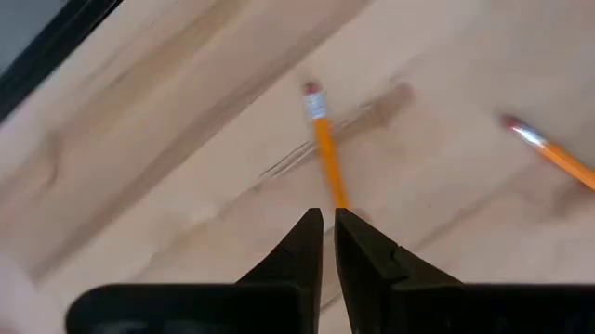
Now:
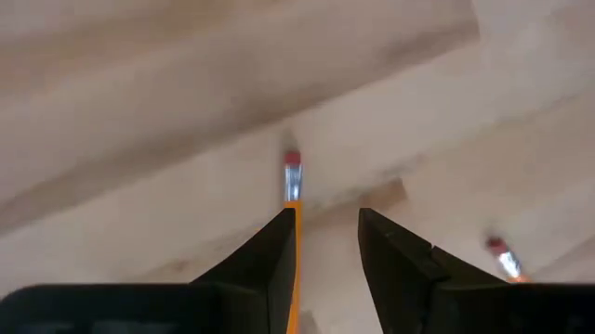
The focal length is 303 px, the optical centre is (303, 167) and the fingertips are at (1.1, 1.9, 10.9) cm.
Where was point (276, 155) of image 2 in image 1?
[299, 90]
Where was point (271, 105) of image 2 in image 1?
[287, 56]
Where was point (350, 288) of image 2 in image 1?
[388, 188]
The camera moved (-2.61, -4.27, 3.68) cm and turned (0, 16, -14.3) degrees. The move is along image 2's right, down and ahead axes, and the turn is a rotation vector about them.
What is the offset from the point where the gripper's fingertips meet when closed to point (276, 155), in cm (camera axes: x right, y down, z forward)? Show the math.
In image 1: (299, 90)
Lens distortion: small
Corrected for the turn = (299, 90) rotated by (0, -16, 14.3) degrees = (233, 78)
Disparity in y = 78 - 155 = -77 px
Pixels from centre = 78 - 167 = -89 px
Depth = (focal length × move down - pixels from centre × move ahead) / disparity = (303 × (-4.27) - (-89) × 3.68) / (-77) = (-1293.81 - (-327.52)) / (-77) = -966.29 / (-77) = 12.5 cm
Right of the camera = (x - centre x) × depth / focal length = (276 - 303) × 12.5 / 303 = -1.1 cm
Down from the camera = (y - centre y) × depth / focal length = (155 - 167) × 12.5 / 303 = -0.5 cm
Offset = (right, down, depth) - fingertips = (-1.1, -0.5, 12.5) - (1.1, 1.9, 10.9) = (-2.2, -2.4, 1.6) cm
Between the fingers? no
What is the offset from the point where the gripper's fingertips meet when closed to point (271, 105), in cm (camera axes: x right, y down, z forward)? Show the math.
In image 1: (287, 56)
Lens distortion: small
Corrected for the turn = (287, 56) rotated by (0, -16, 14.3) degrees = (230, 40)
Disparity in y = 40 - 105 = -65 px
Pixels from centre = 40 - 167 = -127 px
Depth = (focal length × move down - pixels from centre × move ahead) / disparity = (303 × (-4.27) - (-127) × 3.68) / (-65) = (-1293.81 - (-467.36)) / (-65) = -826.45 / (-65) = 12.7 cm
Right of the camera = (x - centre x) × depth / focal length = (271 - 303) × 12.7 / 303 = -1.3 cm
Down from the camera = (y - centre y) × depth / focal length = (105 - 167) × 12.7 / 303 = -2.6 cm
Offset = (right, down, depth) - fingertips = (-1.3, -2.6, 12.7) - (1.1, 1.9, 10.9) = (-2.4, -4.5, 1.8) cm
Between the fingers? no
